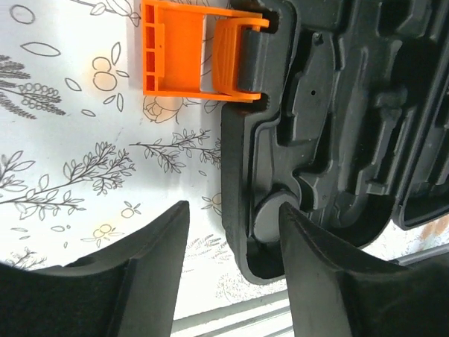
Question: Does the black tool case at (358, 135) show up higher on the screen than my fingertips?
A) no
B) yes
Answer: B)

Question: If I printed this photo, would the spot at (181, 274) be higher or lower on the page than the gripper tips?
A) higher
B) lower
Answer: B)

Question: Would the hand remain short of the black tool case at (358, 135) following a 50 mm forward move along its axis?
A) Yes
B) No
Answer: A)

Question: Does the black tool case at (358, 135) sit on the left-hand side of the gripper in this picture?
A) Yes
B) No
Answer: B)

